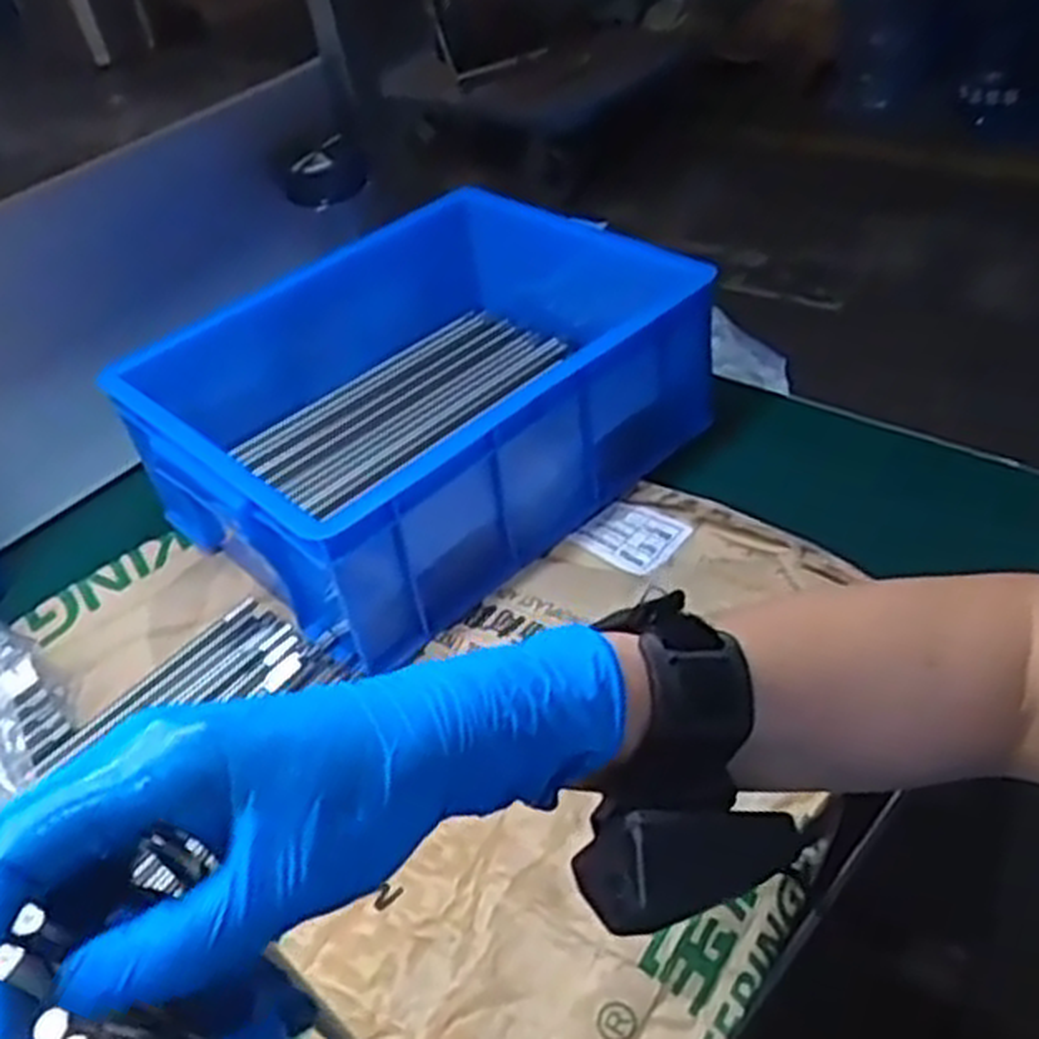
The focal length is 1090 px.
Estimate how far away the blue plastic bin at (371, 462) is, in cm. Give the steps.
Edges: (185, 537), (713, 269)
Physical size ~ 41.3 cm
Apparent size = sqrt((713 - 185)**2 + (537 - 269)**2) = 592 px
Distance = focal length * physical size / apparent size = 1090 * 41.3 / 592 = 76.0 cm
